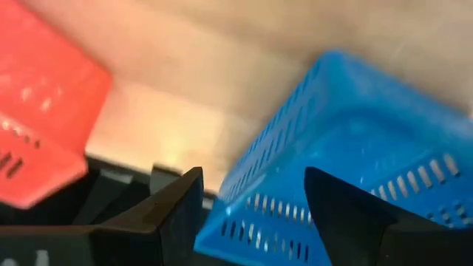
[request] Measure the sideways offset of the blue basket located at (355, 126) from the jaws.
(A) 5.3cm to the left
(B) 5.3cm to the right
[reply] (B)
[request] What's the vertical misalignment between the gripper heading and the blue basket located at (355, 126), seen in the wrist cam?
[reply] 1.5cm up.
[request] Should the arm shift up or down, in the image from its camera, to be aimed at the orange basket located at (55, 83)?
(A) down
(B) up
[reply] (B)
[request] How far ahead of your fingertips is the orange basket located at (55, 83), counting only the way the gripper faces?
[reply] 1.0cm.
[request] The orange basket located at (55, 83), left or right of the fingertips, and how much?
(A) 9.0cm to the left
(B) 9.0cm to the right
[reply] (A)
